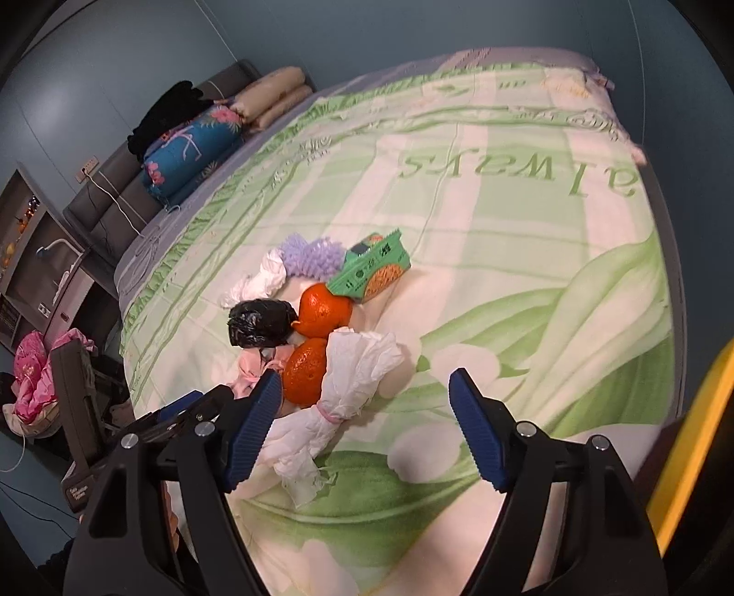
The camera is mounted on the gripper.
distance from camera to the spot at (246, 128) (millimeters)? 1379
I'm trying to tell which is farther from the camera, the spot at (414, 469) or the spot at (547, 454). spot at (414, 469)
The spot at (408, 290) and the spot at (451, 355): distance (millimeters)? 80
